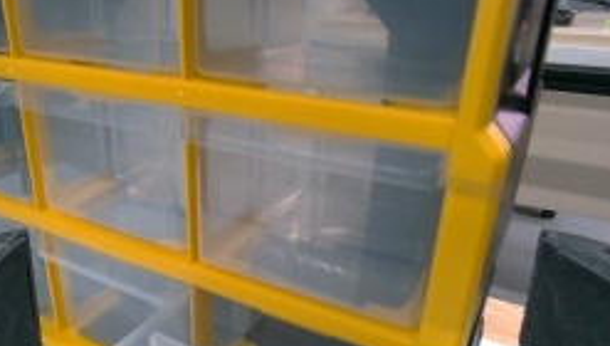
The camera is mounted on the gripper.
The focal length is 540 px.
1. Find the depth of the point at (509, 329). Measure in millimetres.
Roughly 447 mm.
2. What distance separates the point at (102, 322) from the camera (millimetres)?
Close to 334 mm.
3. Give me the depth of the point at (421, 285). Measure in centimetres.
Estimated at 22.2 cm.
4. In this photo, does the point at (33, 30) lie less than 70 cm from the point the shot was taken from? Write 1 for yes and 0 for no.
1
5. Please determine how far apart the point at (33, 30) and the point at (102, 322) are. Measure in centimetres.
Around 18.5 cm, point to point.
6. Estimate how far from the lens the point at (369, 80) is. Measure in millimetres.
Approximately 211 mm.
